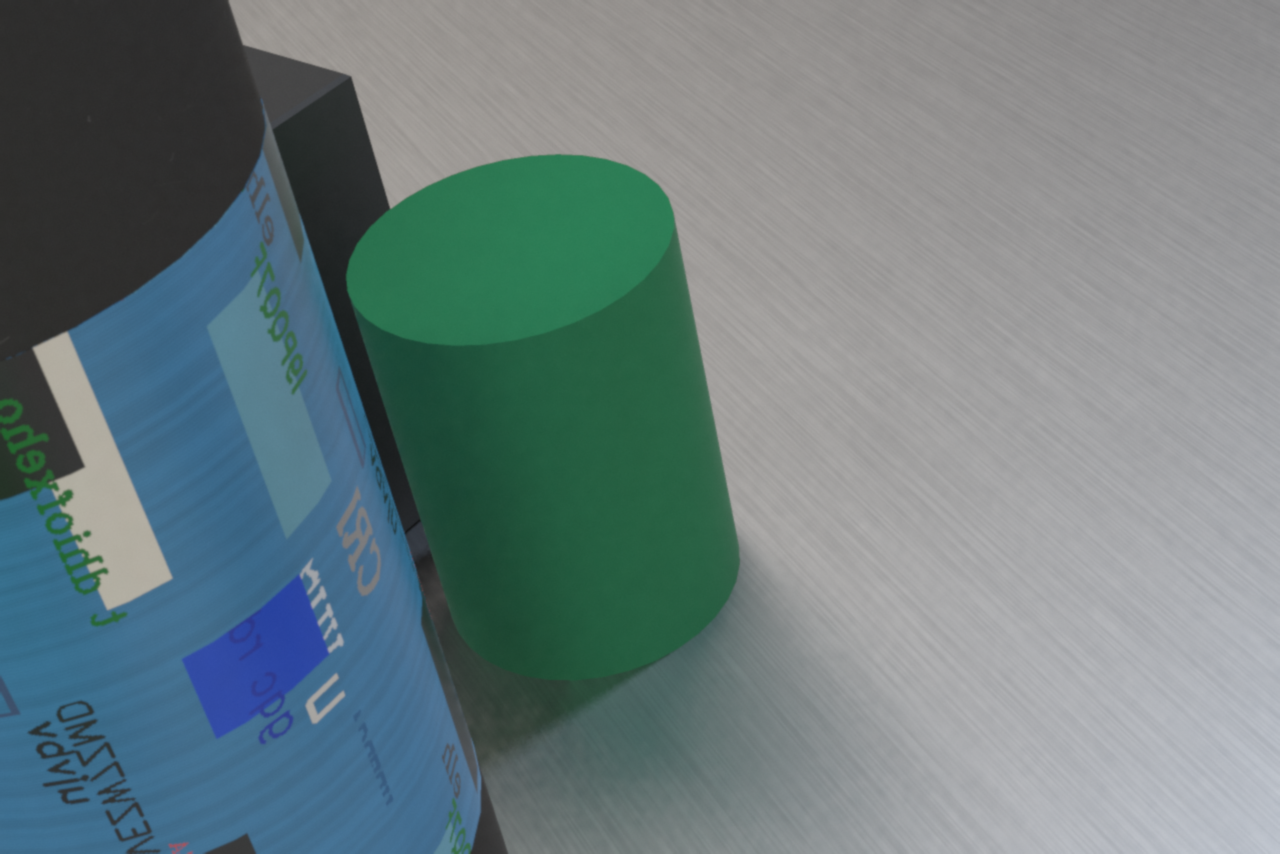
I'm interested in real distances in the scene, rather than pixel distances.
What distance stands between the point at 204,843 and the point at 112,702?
26mm

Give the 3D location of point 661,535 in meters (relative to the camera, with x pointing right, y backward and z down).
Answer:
(0.004, -0.359, 0.019)

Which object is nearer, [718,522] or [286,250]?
[286,250]

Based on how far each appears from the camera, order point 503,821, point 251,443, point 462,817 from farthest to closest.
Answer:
point 503,821
point 462,817
point 251,443

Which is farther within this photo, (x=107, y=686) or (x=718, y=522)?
(x=718, y=522)

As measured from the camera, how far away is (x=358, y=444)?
0.257 metres

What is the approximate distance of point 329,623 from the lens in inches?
9.88

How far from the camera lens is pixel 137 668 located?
0.233 m

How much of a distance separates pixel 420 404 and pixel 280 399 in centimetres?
10.6

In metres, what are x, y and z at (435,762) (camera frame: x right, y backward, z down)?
(-0.027, -0.280, 0.045)

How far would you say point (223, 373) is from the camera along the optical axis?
226 millimetres

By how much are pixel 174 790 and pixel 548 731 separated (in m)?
0.125

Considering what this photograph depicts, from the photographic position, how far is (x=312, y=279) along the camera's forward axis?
0.246 m

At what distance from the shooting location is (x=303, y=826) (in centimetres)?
25.8

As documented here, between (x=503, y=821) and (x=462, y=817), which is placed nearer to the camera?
(x=462, y=817)

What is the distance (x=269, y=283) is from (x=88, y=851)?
73 mm

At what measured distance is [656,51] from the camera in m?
0.551

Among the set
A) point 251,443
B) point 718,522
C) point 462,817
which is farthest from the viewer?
point 718,522

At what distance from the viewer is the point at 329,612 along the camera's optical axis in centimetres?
25.1

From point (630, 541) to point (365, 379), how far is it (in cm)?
6.7

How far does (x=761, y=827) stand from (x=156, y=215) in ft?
0.551

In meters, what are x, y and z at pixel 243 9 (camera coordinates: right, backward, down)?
(-0.117, -0.616, -0.123)

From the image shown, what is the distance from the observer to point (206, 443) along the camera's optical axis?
0.226 meters
